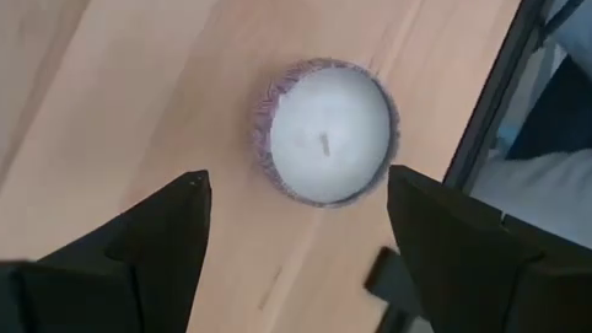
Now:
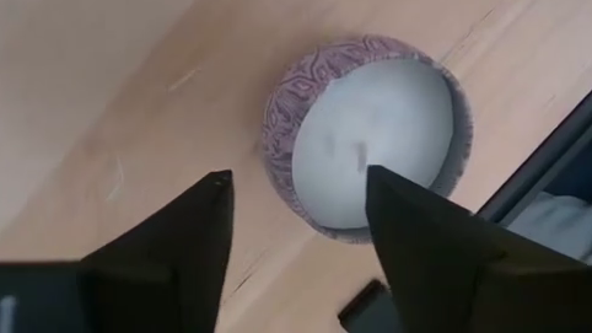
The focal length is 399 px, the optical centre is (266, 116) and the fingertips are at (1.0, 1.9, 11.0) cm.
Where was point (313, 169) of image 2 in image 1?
[292, 161]
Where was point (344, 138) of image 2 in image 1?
[309, 134]
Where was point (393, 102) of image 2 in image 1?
[335, 100]
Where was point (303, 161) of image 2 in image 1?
[282, 157]
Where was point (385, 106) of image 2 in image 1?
[330, 104]
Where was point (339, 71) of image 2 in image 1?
[284, 89]
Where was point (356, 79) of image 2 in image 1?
[299, 91]
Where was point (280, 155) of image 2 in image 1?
[264, 157]
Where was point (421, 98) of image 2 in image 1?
[354, 92]
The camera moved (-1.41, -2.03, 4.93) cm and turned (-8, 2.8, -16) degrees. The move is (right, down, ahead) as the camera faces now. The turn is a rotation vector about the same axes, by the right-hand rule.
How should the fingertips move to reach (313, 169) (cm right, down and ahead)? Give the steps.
Match in image 1: (292, 161)
Lens distortion: small
Corrected for the turn = (292, 161) rotated by (8, -2.8, 16) degrees = (267, 108)
Disparity in y = 108 - 169 = -61 px
Pixels from centre = 108 - 116 = -8 px
Depth = (focal length · move down - pixels from centre · move ahead) / disparity = (399 · (-2.03) - (-8) · 4.93) / (-61) = (-809.97 - (-39.44)) / (-61) = -770.53 / (-61) = 12.6 cm
Right of the camera = (x - centre x) · depth / focal length = (313 - 266) · 12.6 / 399 = 1.5 cm
Down from the camera = (y - centre y) · depth / focal length = (169 - 116) · 12.6 / 399 = 1.7 cm
Offset = (right, down, depth) - fingertips = (1.5, 1.7, 12.6) - (1.0, 1.9, 11.0) = (0.5, -0.2, 1.6) cm
Between the fingers? no
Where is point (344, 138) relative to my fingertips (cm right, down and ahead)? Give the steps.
Match in image 1: (309, 134)
Lens distortion: small
Corrected for the turn = (309, 134) rotated by (8, -2.8, 16) degrees = (291, 87)
Disparity in x = 291 - 344 = -53 px
Pixels from centre = 291 - 266 = 25 px
Depth = (focal length · move right - pixels from centre · move ahead) / disparity = (399 · (-1.41) - 25 · 4.93) / (-53) = (-562.59 - 123.25) / (-53) = -685.84 / (-53) = 12.9 cm
Right of the camera = (x - centre x) · depth / focal length = (344 - 266) · 12.9 / 399 = 2.5 cm
Down from the camera = (y - centre y) · depth / focal length = (138 - 116) · 12.9 / 399 = 0.7 cm
Offset = (right, down, depth) - fingertips = (2.5, 0.7, 12.9) - (1.0, 1.9, 11.0) = (1.5, -1.2, 1.9) cm
Between the fingers? no
